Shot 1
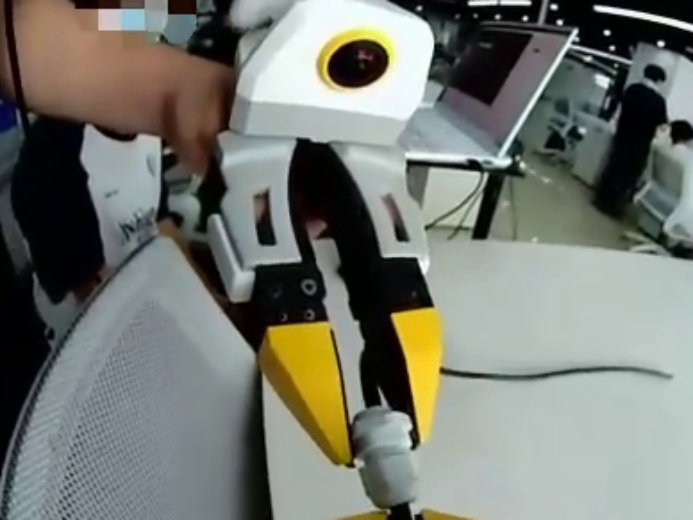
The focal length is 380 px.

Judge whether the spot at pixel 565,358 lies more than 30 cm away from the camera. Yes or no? Yes
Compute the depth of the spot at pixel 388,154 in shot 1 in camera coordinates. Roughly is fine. Somewhere near 18 cm.
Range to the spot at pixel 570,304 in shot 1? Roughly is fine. Roughly 49 cm from the viewpoint.
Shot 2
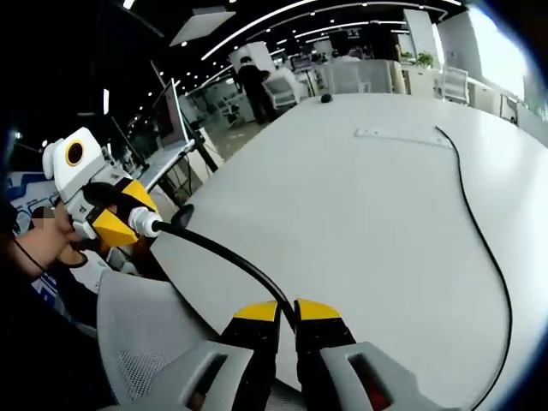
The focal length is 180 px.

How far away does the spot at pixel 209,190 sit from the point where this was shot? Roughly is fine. The camera is 54 cm from the spot at pixel 209,190.
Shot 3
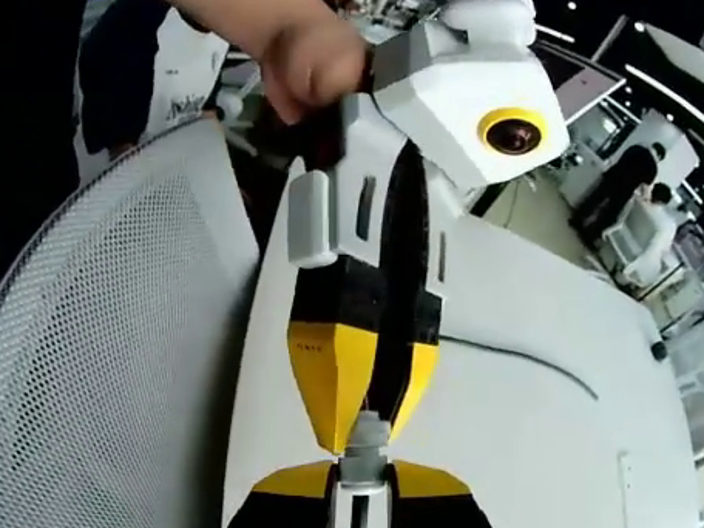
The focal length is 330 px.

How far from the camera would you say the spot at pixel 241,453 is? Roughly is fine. I'd say 21 cm.
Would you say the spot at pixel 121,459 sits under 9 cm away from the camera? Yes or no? No
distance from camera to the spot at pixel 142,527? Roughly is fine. 13 cm or so.
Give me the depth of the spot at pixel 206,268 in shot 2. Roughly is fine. It's roughly 32 cm from the lens.
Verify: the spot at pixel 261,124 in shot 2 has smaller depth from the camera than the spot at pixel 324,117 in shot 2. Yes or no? No
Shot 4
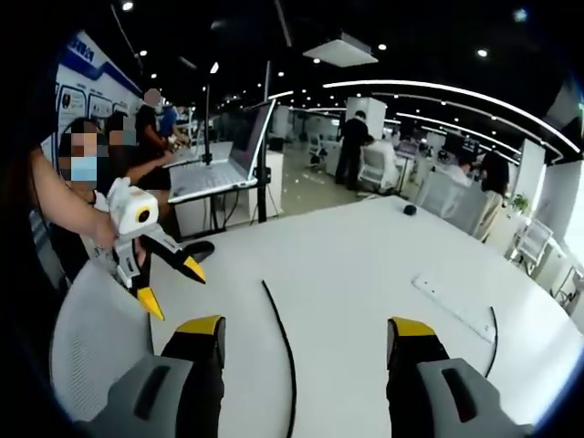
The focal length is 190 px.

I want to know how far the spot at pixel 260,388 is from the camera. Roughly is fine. Estimated at 20 cm.
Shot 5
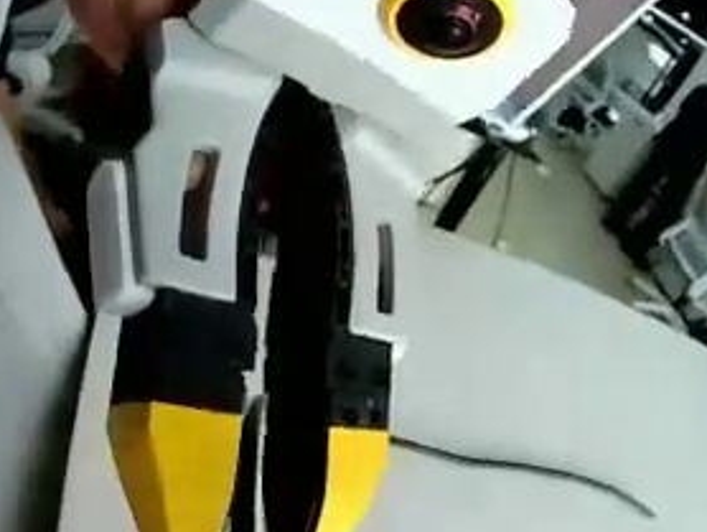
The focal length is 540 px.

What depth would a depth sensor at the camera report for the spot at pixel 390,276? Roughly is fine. Its depth is about 14 cm.
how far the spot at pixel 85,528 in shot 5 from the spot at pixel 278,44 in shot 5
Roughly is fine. Roughly 25 cm in a straight line.
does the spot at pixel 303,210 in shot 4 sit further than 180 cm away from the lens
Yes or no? Yes
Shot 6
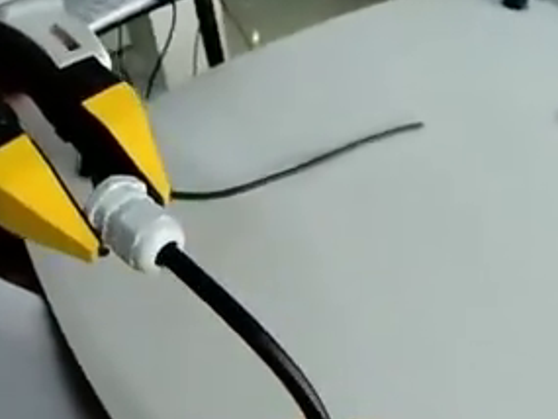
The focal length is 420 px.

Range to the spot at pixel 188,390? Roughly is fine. That's 26 cm.
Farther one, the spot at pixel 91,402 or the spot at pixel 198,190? The farther one is the spot at pixel 198,190.
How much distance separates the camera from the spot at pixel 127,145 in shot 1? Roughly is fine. Close to 58 cm.
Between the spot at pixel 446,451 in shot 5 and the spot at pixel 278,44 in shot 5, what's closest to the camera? The spot at pixel 278,44 in shot 5 is closer.
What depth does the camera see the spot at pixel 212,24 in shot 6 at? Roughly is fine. Somewhere near 70 cm.
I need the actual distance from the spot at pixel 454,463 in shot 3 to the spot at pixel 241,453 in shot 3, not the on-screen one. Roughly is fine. 20 cm
